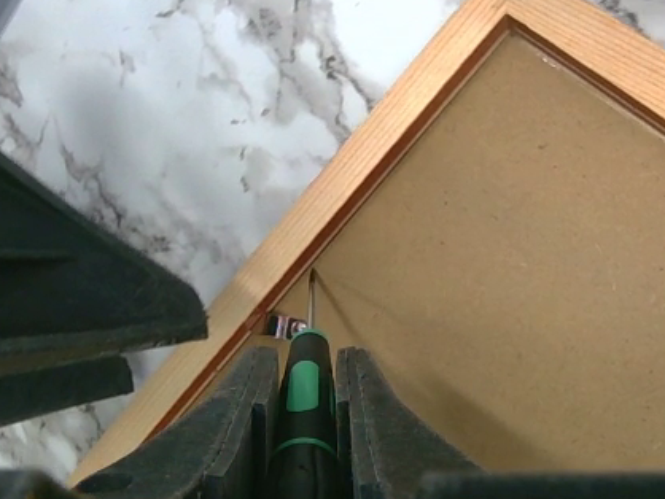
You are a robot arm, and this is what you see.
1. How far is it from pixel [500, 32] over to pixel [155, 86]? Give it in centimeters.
Best guess: 14.7 centimeters.
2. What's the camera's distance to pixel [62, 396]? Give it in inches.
Roughly 8.7 inches from the viewpoint.
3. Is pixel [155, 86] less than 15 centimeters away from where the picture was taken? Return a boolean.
false
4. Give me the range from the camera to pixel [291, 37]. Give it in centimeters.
Close to 23.9 centimeters.
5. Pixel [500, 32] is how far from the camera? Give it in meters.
It's about 0.190 meters away.
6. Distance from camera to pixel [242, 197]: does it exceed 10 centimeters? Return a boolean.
true
